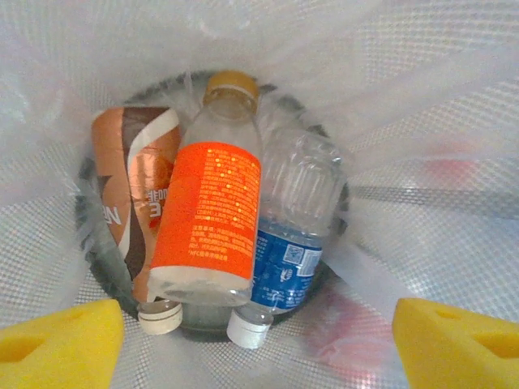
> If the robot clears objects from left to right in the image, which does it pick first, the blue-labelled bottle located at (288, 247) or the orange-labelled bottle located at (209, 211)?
the orange-labelled bottle
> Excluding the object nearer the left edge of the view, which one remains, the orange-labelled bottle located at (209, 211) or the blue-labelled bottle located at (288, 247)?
the blue-labelled bottle
